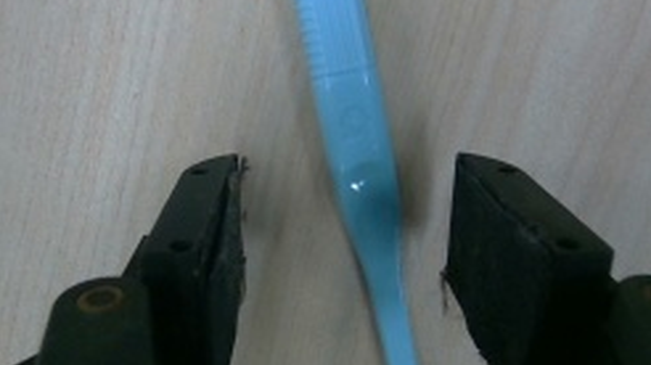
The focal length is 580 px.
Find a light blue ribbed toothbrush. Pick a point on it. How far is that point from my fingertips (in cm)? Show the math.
Where the fingertips would meet: pixel (350, 197), depth ≈ 11.4 cm
Light blue ribbed toothbrush: pixel (366, 191), depth ≈ 11.4 cm
Ahead = object depth − fingertip depth = 11.4 − 11.4 = 0.0 cm
Right of the fingertips ≈ 0.3 cm
Down from the fingertips ≈ -0.1 cm
Distance = √(ahead² + right² + down²) = √(0.0² + 0.3² + (-0.1)²) = 0.3 cm
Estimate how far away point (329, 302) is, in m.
0.12
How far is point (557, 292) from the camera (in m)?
0.07
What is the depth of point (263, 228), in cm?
11.8
